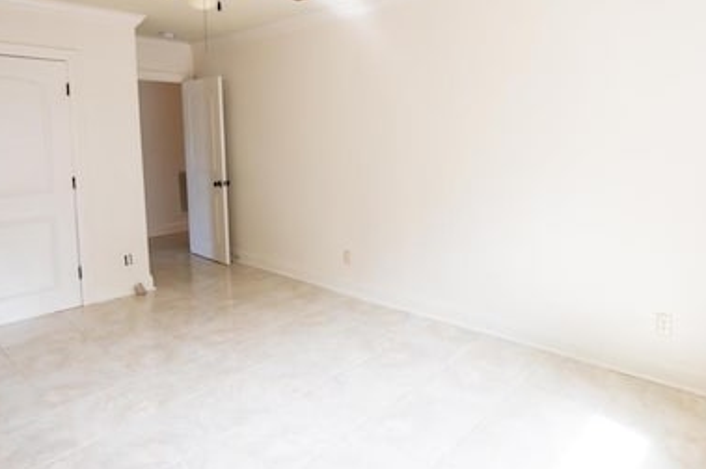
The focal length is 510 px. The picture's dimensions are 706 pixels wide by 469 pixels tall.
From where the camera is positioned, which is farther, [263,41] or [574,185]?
[263,41]

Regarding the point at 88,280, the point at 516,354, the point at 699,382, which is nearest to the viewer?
the point at 699,382

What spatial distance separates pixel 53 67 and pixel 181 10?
1.08 meters

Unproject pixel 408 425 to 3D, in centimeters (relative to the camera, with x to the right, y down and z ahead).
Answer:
(29, 91, 249)

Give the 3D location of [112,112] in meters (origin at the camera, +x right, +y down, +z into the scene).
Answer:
(-2.03, -1.07, 4.59)

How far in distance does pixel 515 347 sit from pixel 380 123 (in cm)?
194

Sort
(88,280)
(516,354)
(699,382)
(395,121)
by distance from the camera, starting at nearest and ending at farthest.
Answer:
(699,382), (516,354), (395,121), (88,280)

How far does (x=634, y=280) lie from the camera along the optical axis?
269 cm

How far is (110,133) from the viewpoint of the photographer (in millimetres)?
4609

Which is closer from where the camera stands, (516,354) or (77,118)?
(516,354)

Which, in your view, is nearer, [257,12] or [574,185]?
[574,185]

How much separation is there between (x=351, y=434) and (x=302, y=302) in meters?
2.00

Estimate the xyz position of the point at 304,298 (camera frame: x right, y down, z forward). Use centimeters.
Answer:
(-38, 54, 447)

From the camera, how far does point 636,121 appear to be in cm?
255

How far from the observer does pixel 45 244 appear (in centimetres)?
439

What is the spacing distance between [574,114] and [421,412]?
6.10ft

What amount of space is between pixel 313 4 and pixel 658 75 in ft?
9.00

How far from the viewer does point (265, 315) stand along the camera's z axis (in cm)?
411

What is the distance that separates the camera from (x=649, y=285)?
264 centimetres

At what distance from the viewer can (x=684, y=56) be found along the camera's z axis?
2.32 m

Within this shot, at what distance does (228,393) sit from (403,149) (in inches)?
80.7

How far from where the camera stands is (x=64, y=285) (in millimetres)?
4501

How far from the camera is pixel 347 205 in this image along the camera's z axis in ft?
14.4
